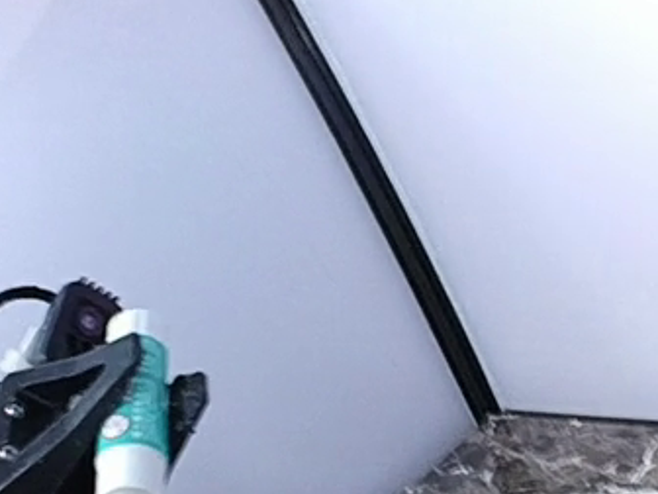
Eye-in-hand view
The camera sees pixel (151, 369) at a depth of 0.222 metres.
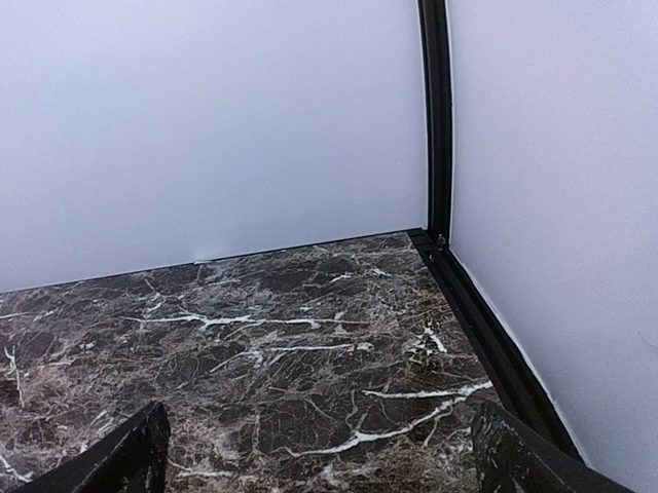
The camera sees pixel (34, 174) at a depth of 0.462 metres.
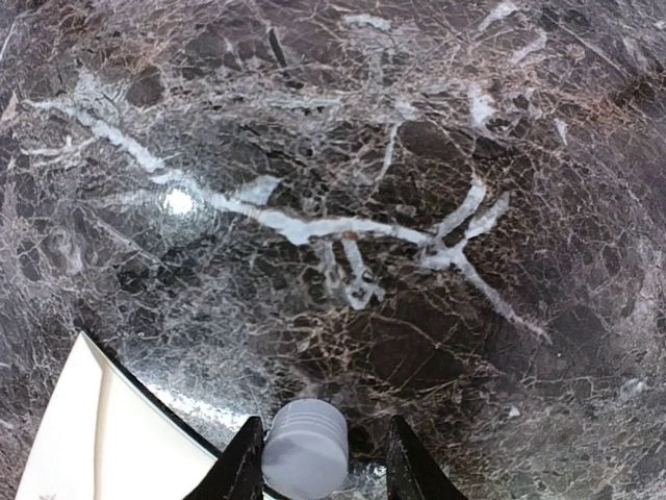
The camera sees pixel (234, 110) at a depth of 0.105 metres.
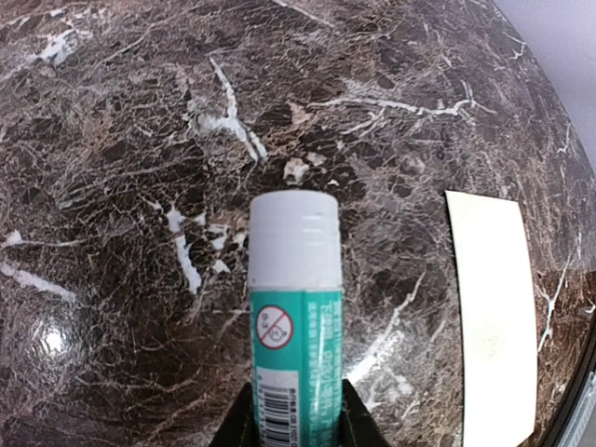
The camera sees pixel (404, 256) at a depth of 0.178 metres.
